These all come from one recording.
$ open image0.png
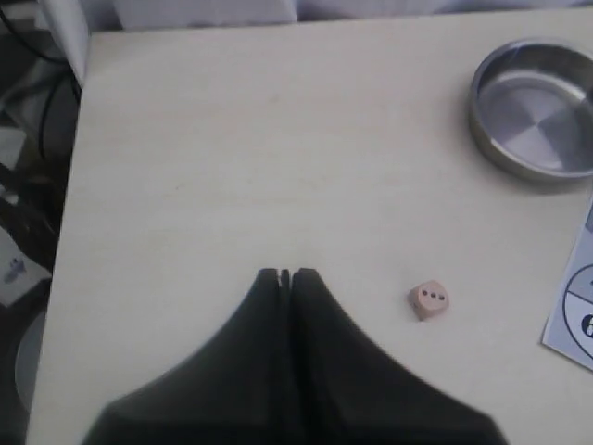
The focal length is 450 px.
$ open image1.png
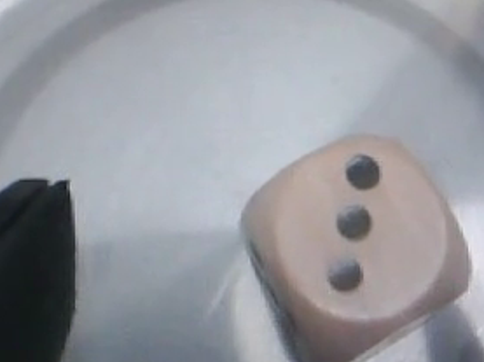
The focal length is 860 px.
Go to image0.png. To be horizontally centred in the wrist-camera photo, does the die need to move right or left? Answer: Left
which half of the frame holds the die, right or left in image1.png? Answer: Right
